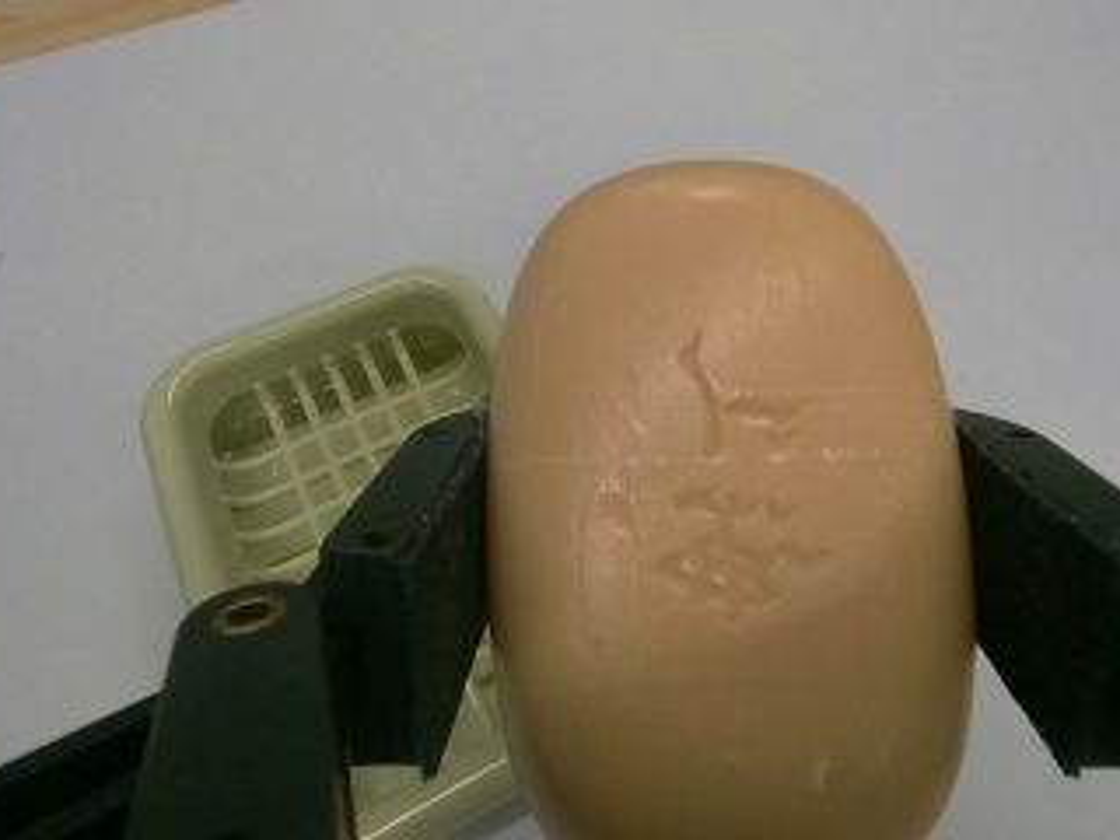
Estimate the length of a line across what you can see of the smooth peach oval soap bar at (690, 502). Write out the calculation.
Actual size ≈ 5.1 cm
Opposite edges: (491, 502), (964, 502)
Apparent size = 964 - 491 = 473 px
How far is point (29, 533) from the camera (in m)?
0.187
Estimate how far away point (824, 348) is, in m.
0.080
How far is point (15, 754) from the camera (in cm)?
16.4
